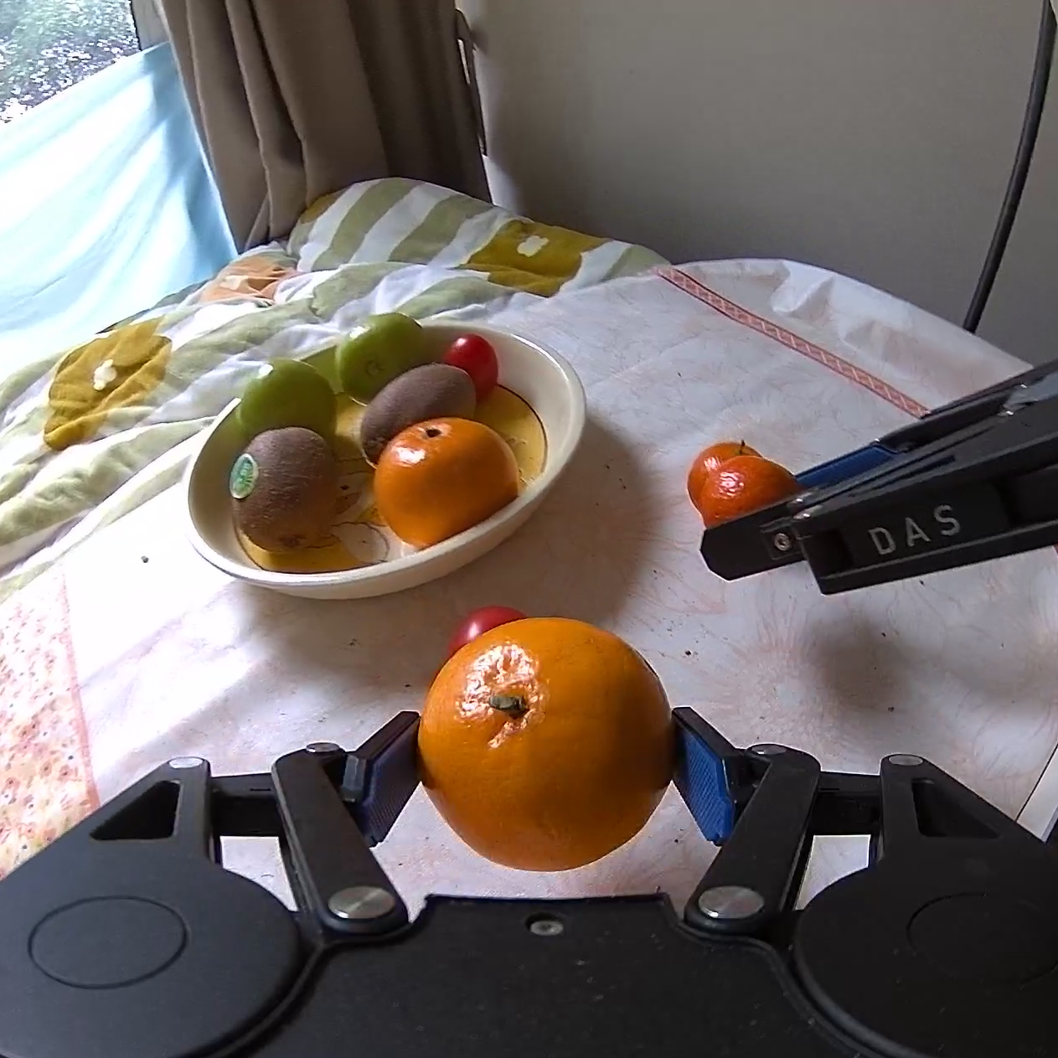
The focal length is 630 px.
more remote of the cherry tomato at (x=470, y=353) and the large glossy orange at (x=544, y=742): cherry tomato
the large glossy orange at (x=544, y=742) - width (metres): 0.054
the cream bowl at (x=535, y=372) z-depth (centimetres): 31.3
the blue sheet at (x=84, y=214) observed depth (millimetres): 920
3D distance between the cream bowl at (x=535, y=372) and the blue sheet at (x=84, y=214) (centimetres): 138.9
